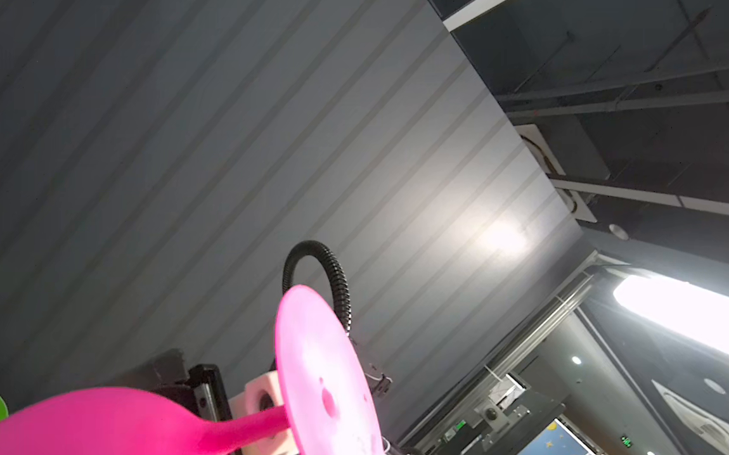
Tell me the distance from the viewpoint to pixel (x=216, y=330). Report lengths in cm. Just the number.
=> 72.2
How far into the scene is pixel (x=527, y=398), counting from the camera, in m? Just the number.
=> 0.851
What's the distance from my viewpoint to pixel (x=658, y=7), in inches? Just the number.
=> 110.6
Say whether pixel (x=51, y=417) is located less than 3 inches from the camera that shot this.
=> no
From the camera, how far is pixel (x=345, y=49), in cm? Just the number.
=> 70.2
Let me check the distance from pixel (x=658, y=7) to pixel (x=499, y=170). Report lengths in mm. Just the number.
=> 2672
